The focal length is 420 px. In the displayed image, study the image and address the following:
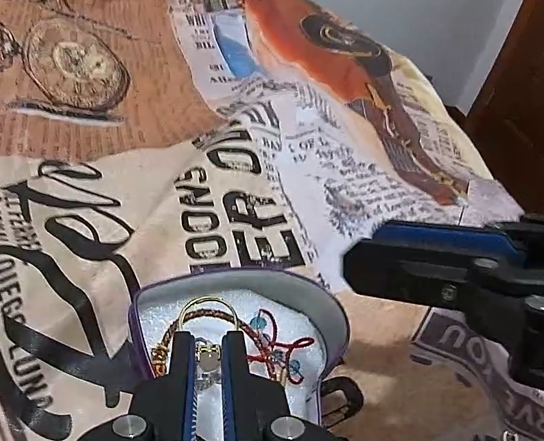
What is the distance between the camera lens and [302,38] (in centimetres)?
62.2

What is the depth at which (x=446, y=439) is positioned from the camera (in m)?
0.16

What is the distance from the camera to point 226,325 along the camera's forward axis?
187mm

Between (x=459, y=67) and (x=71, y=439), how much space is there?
2.31 meters

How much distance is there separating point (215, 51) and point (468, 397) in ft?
1.84

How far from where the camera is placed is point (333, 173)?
33.0 cm

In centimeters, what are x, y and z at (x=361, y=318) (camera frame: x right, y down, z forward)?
(5.2, 5.5, 23.4)

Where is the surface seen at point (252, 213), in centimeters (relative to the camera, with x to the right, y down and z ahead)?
(-1.2, -0.4, 27.0)

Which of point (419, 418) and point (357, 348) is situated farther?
point (357, 348)

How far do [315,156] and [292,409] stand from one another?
0.22 metres

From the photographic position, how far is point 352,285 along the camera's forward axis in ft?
0.45

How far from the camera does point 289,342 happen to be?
19.3 cm

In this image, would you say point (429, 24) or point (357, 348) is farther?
point (429, 24)

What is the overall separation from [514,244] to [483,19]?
7.163 feet

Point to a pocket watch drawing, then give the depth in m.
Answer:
[74, 62], 0.406 m

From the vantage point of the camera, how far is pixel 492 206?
377mm

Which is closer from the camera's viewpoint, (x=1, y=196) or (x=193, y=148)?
(x=1, y=196)

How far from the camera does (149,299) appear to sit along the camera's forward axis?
175mm

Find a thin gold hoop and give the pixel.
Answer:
[208,309]

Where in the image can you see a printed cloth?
(74,155)
